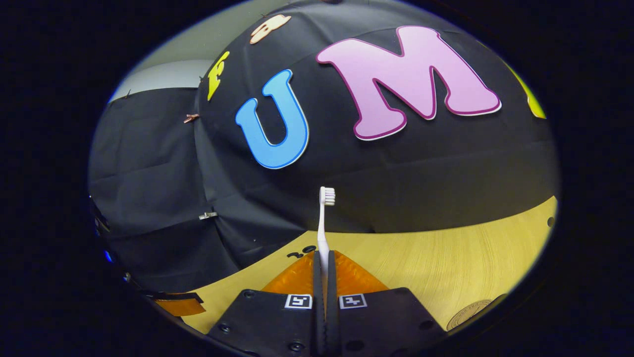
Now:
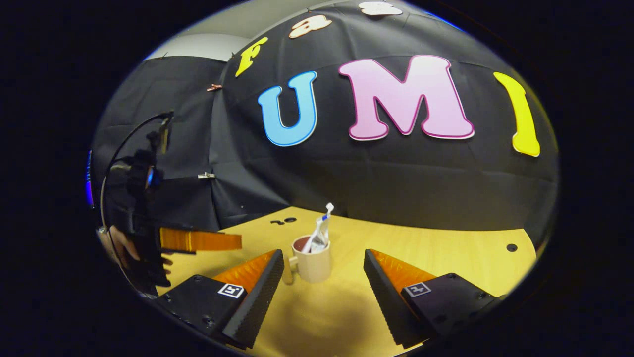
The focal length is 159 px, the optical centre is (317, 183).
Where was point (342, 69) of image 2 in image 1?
[320, 57]
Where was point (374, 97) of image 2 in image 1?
[374, 79]
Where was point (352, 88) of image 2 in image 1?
[341, 76]
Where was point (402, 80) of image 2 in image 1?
[399, 54]
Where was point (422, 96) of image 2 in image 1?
[431, 68]
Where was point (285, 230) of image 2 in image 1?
hidden
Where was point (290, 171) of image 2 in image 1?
[296, 194]
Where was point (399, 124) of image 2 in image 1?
[418, 107]
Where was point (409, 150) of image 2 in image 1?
[439, 139]
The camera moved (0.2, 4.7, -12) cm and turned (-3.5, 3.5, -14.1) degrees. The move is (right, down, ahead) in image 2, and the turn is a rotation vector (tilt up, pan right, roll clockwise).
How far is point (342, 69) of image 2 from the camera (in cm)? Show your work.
Same point in image 1: (320, 57)
Lens distortion: too large to triangulate
Estimated depth: about 38.7 cm
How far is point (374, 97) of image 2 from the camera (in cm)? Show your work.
Same point in image 1: (374, 79)
Lens distortion: too large to triangulate
Estimated depth: about 37.7 cm
